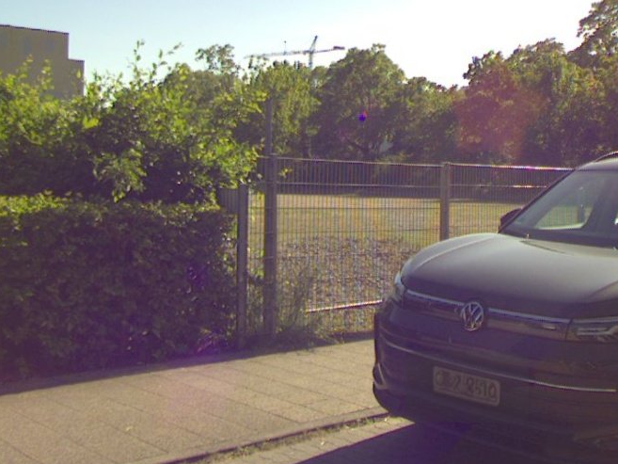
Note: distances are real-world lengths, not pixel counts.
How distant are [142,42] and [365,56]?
229 feet

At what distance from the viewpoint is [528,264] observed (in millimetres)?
4625

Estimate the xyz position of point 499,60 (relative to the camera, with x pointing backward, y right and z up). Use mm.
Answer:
(-69378, 14144, 12254)

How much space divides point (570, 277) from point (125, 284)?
3784 millimetres

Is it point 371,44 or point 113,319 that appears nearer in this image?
point 113,319

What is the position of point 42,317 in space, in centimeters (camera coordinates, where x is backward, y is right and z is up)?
(-631, -181, -55)

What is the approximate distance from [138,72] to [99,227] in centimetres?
191

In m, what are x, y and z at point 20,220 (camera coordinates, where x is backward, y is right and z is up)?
(-6.20, -1.94, 0.08)

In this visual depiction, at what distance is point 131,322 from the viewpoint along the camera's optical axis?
6855mm

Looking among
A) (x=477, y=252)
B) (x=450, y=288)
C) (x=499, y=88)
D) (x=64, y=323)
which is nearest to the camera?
(x=450, y=288)

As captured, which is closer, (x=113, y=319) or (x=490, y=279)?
(x=490, y=279)

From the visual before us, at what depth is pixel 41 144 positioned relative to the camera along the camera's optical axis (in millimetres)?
8273

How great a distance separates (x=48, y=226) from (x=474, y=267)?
3074mm

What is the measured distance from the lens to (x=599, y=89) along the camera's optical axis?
57015 mm

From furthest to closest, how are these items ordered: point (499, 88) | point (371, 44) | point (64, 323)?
point (371, 44) → point (499, 88) → point (64, 323)

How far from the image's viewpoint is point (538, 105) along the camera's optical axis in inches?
2257

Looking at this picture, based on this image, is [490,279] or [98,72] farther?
[98,72]

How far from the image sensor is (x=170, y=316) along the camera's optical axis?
712cm

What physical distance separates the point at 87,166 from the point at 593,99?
172 feet

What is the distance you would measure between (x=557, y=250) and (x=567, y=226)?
2.76 ft

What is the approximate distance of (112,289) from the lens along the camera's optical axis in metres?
6.62

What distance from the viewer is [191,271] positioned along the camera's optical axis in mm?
7243

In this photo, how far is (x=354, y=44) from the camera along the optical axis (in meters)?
76.8
